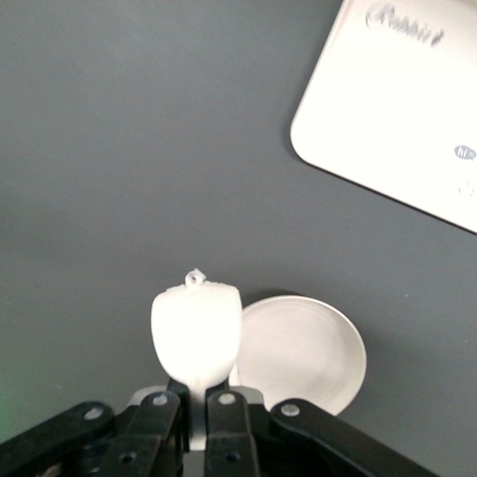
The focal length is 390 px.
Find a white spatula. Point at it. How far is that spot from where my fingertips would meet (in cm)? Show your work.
Where the fingertips would meet: at (204, 388), depth: about 16.4 cm
White spatula: at (196, 339), depth: about 13.4 cm
Forward = object depth - fingertip depth = 13.4 - 16.4 = -3.0 cm
Right of the fingertips: about -0.1 cm
Down from the fingertips: about -2.9 cm
Total distance = sqrt(forward^2 + right^2 + down^2) = sqrt((-3.0)^2 + (-0.1)^2 + (-2.9)^2) = 4.2 cm
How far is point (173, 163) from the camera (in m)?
0.461
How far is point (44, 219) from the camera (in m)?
0.483
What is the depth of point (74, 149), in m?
0.460
